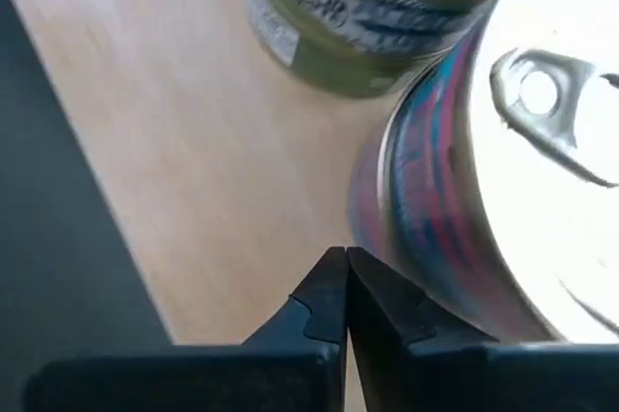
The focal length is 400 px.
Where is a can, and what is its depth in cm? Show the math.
Location: (356, 74)
Opposite edges: (251, 18), (407, 82)
Size in the image = sqrt((407 - 251)**2 + (82 - 18)**2) = 169 px
True size ~ 5.7 cm
Distance = focal length * true size / size in the image = 400 * 5.7 / 169 = 13.5 cm
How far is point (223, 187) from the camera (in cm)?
13.6
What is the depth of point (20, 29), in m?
0.13
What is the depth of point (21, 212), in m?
0.12
